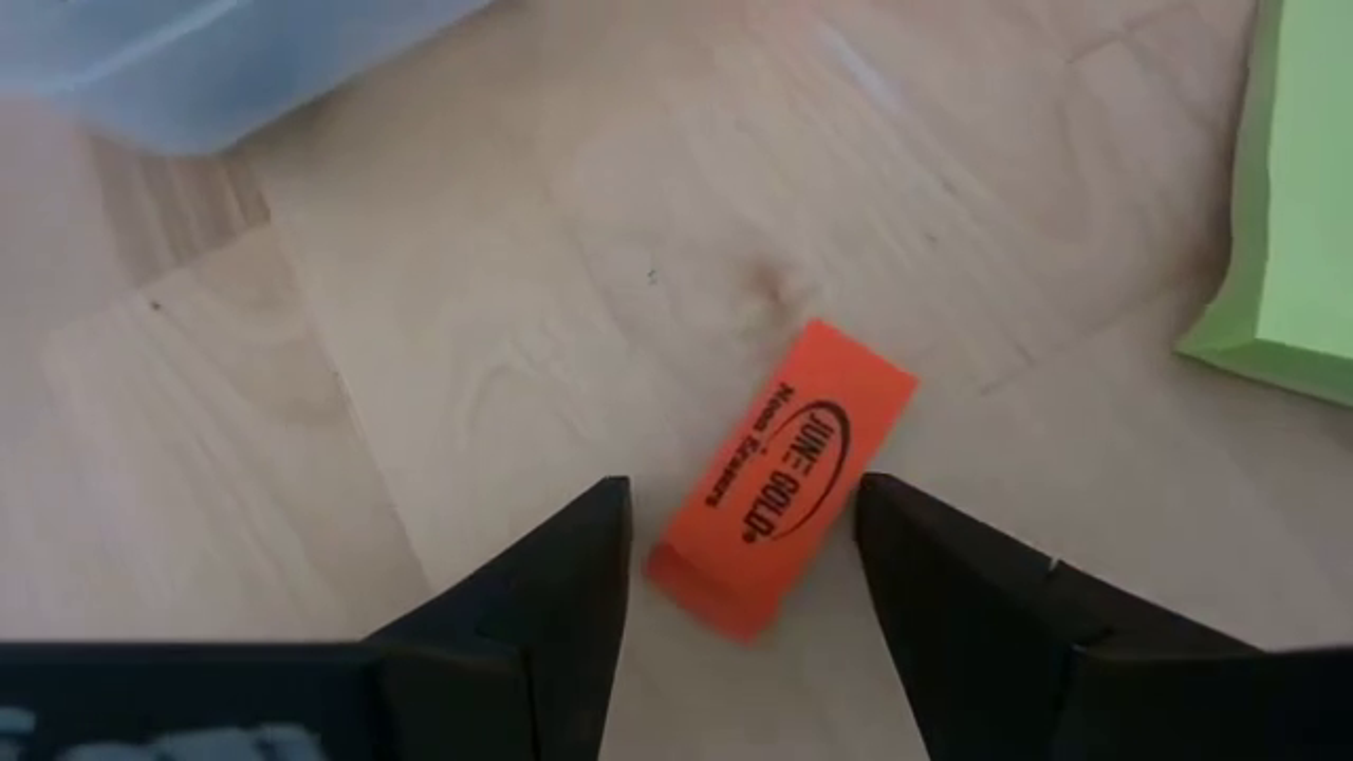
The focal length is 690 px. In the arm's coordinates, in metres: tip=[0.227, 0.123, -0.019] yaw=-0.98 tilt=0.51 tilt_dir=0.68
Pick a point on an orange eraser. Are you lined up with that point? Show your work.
Orange eraser: pixel (781, 476)
Spot straight below the gripper: (745, 501)
Error right in the picture ~ 0.005 m
Error up in the picture ~ 0.004 m
Picture right, in the arm's axes = (cos(yaw), sin(yaw)) = (cos(-0.98), sin(-0.98)) = (0.557, -0.830)
Picture up, in the arm's axes = (-sin(yaw), cos(yaw)) = (0.830, 0.557)
Move = error right * picture right + error up * picture up = 0.005 * (0.557, -0.830) + 0.004 * (0.830, 0.557) = (0.006, -0.002) m
Target = tip + move = (0.227, 0.123) + (0.006, -0.002) = (0.233, 0.121) m
Distance to move = sqrt(0.006**2 + (-0.002)**2) = 0.006 m
Lined up (within 0.02 m)? 0.006 < 0.02, so yes
